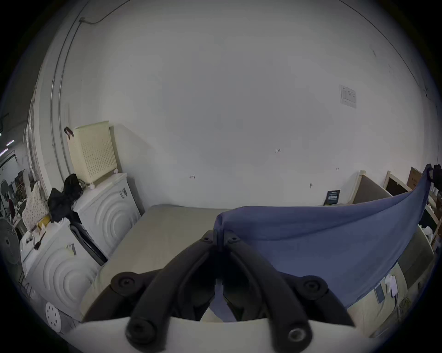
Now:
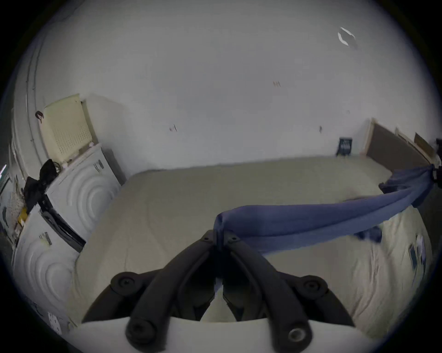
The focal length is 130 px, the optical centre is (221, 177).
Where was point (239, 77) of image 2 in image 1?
[251, 146]
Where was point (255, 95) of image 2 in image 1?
[261, 161]
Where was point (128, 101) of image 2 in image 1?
[156, 145]
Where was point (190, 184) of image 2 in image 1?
[204, 225]
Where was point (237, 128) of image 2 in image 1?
[243, 184]
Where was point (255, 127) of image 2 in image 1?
[257, 185]
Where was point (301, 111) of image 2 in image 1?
[295, 173]
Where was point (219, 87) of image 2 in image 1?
[234, 153]
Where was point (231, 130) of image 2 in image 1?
[239, 186]
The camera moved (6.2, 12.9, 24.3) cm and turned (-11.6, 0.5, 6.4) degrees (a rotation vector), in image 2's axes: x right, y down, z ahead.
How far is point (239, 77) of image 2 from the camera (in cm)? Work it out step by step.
In image 1: (251, 146)
Lens distortion: too large to triangulate
Depth by eye ≈ 55.6 cm
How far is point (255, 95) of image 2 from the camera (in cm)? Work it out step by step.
In image 1: (261, 161)
Lens distortion: too large to triangulate
Depth by eye ≈ 60.9 cm
